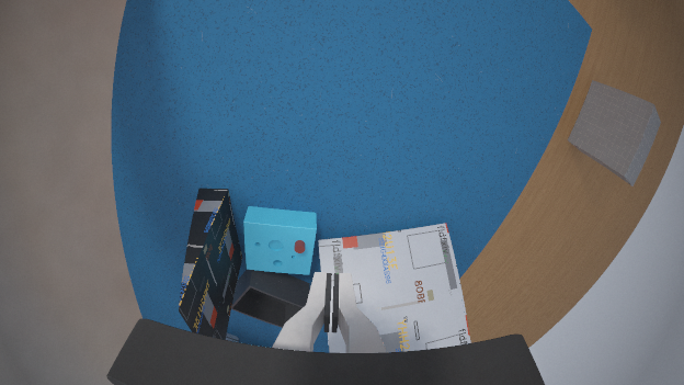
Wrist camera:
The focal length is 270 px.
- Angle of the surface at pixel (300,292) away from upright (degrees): 0
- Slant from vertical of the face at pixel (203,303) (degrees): 0
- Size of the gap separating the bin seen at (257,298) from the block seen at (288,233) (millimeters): 11
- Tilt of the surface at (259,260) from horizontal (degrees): 0
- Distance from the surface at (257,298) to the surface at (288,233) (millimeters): 156
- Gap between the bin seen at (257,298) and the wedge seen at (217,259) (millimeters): 14
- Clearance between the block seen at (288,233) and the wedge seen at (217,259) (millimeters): 11
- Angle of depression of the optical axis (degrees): 57
